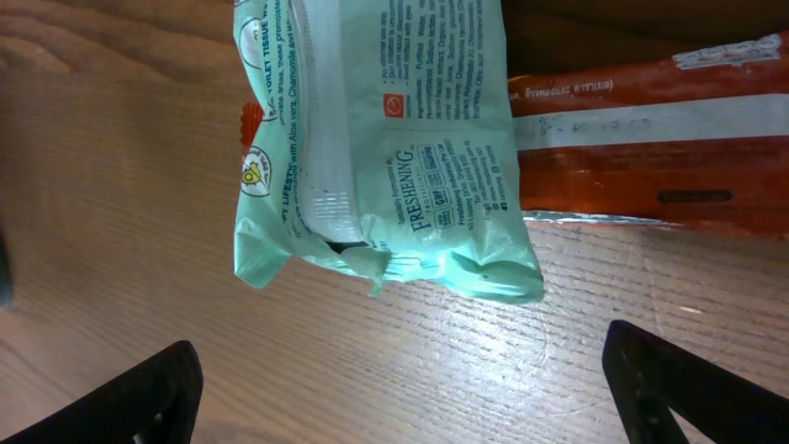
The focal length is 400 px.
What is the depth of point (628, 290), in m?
0.124
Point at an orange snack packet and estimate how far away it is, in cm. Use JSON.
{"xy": [654, 139], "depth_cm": 9.4}
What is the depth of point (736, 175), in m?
0.089
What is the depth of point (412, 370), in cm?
16.8
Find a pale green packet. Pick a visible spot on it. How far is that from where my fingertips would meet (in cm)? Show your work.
Where the fingertips would meet: pixel (390, 367), depth ≈ 9.5 cm
Pale green packet: pixel (379, 197), depth ≈ 8.6 cm
Forward = object depth - fingertip depth = 8.6 - 9.5 = -0.9 cm
Right of the fingertips ≈ -0.2 cm
Down from the fingertips ≈ -4.0 cm
Total distance = sqrt(forward^2 + right^2 + down^2) = sqrt((-0.9)^2 + (-0.2)^2 + (-4.0)^2) = 4.1 cm
